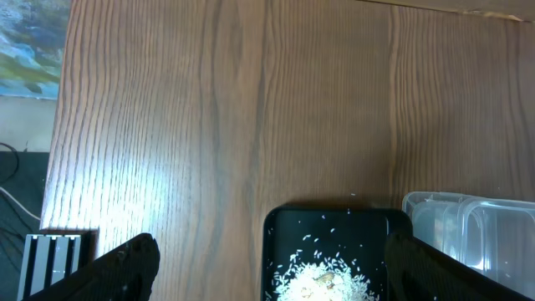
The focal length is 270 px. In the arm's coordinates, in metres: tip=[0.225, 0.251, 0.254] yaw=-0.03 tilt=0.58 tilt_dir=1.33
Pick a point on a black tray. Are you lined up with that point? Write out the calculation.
Black tray: pixel (363, 227)
Spot straight below the gripper: (240, 198)
Gap right in the picture ≈ 0.168 m
Gap up in the picture ≈ -0.037 m
Picture right, in the arm's axes = (cos(yaw), sin(yaw)) = (cos(-0.03), sin(-0.03)) = (1.000, -0.030)
Picture up, in the arm's axes = (-sin(yaw), cos(yaw)) = (0.030, 1.000)
Move = gap right × picture right + gap up × picture up = 0.168 × (1.000, -0.030) + (-0.037) × (0.030, 1.000) = (0.167, -0.042) m
Target = tip + move = (0.225, 0.251) + (0.167, -0.042) = (0.392, 0.209) m
Length of the move = √(0.167² + (-0.042)²) = 0.172 m
Lined up (within 0.02 m)? 0.172 ≥ 0.02, so no
